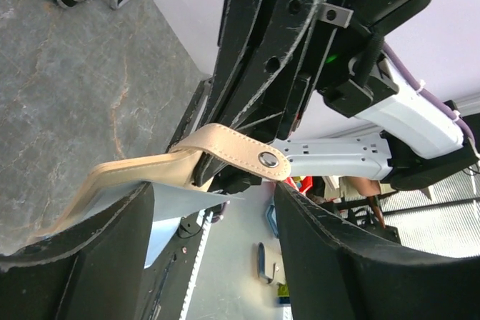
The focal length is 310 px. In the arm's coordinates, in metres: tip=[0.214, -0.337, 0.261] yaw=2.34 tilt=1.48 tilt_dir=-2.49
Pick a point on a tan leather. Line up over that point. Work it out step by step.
Tan leather: pixel (167, 169)
Going straight down, the gripper lands at: (175, 199)
Offset right in the image ≈ -0.020 m
Offset up in the image ≈ 0.005 m
Image right, in the arm's axes = (cos(yaw), sin(yaw)) = (cos(2.34), sin(2.34)) = (-0.696, 0.718)
Image up, in the arm's axes = (-sin(yaw), cos(yaw)) = (-0.718, -0.696)
Move = offset right × image right + offset up × image up = -0.020 × (-0.696, 0.718) + 0.005 × (-0.718, -0.696) = (0.010, -0.018) m
Target = tip + move = (0.214, -0.337) + (0.010, -0.018) = (0.224, -0.355) m
Length of the move = √(0.010² + (-0.018)²) = 0.021 m
Lined up already (within 0.02 m)? 0.021 ≥ 0.02, so no
